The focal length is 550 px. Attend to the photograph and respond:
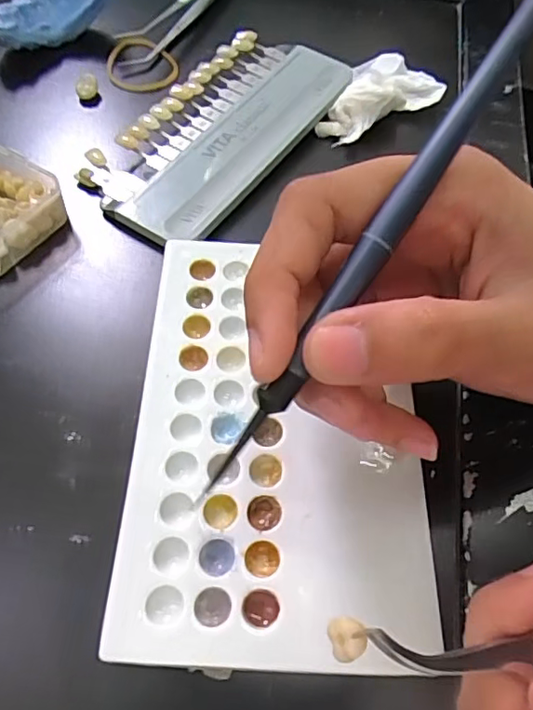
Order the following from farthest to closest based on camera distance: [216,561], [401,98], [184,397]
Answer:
1. [401,98]
2. [184,397]
3. [216,561]

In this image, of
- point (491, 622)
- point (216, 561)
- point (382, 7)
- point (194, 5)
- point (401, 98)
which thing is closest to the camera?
point (491, 622)

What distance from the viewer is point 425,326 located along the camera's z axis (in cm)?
11.6

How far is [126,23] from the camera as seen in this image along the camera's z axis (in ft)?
1.325

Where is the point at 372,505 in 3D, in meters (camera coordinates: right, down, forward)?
(0.033, 0.047, 0.168)

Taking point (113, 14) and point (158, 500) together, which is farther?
point (113, 14)

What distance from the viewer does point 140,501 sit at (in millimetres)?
166

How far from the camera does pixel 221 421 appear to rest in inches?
7.19

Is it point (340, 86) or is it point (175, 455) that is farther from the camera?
point (340, 86)

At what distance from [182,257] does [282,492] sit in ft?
0.340

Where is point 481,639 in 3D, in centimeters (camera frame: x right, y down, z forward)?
(4.8, 6.4, 11.9)

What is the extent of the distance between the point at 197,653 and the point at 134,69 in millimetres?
293

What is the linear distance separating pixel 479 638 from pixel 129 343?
1.797 ft

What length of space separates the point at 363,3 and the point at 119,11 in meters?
0.169

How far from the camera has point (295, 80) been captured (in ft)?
0.938

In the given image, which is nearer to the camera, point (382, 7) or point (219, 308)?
point (219, 308)

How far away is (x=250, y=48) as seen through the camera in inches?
11.79

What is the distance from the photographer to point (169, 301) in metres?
0.208

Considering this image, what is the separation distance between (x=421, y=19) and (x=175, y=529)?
36.7 centimetres

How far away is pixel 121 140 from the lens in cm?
26.0

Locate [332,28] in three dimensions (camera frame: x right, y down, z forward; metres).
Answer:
(0.044, -0.219, 0.378)

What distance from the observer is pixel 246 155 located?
0.260m

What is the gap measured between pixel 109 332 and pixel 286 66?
38.6 cm
